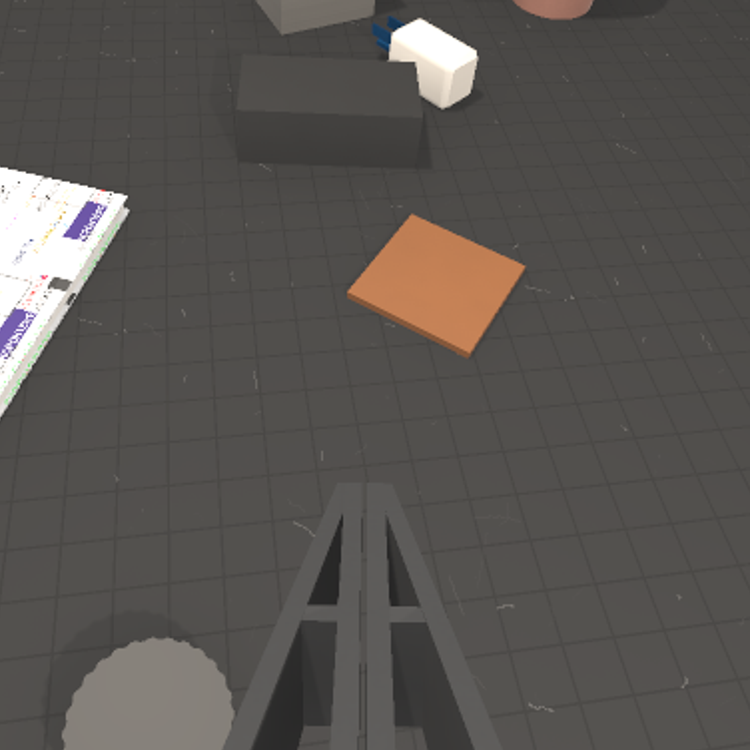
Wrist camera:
Q1. What's the horizontal offset of the charger from the tool tip in this view? Tell me briefly.
A1. Probably 3.4 cm to the right.

Q2. Left or right of the gripper: the tile at 437,284? Tell me briefly.
A2. Right, I think.

Q3. How much farther forward along the gripper's axis is the point at 551,423 than the fingertips? Tell me briefly.
A3. 19.7 cm forward.

Q4. how far from the cap are the gripper tips right now
Tell me briefly.
A4. I'd put it at 16.0 cm.

Q5. To line the hand up with the point at 126,70, how far left or right, and how far up or down? Tell me briefly.
A5. That's 13.2 cm to the left and 3.2 cm up.

Q6. Along the gripper's forward direction, how far do the fingertips have left to the charger? Tell me briefly.
A6. Around 35.8 cm to go.

